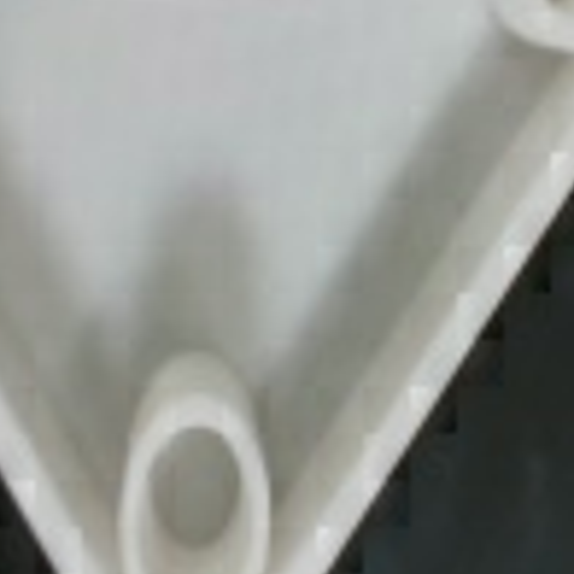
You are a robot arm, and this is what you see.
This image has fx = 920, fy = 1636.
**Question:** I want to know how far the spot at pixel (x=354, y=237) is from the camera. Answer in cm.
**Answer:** 22.8

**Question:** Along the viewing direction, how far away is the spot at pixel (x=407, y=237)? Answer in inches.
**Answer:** 9.1

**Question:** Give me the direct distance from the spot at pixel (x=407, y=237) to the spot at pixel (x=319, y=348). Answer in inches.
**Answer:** 1.1

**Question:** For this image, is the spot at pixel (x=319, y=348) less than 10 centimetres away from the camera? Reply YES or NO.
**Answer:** NO

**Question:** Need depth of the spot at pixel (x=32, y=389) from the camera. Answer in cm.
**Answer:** 21.4

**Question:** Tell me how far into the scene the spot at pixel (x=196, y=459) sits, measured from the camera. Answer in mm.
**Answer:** 229

